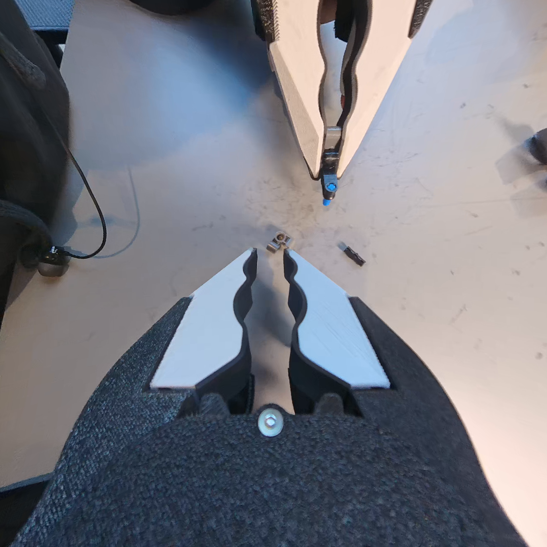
camera-to-point [116, 385] distance (inches): 2.4
camera-to-point [118, 75] distance (inches): 7.2
point [116, 385] to point [118, 75] straight line (inches): 9.4
viewer distance to point [230, 51] (inches): 7.2
point [199, 139] camera distance (inches): 6.9
closer one (point [458, 369], point [131, 36]): point [458, 369]
distance camera to point [183, 194] (inches): 6.6
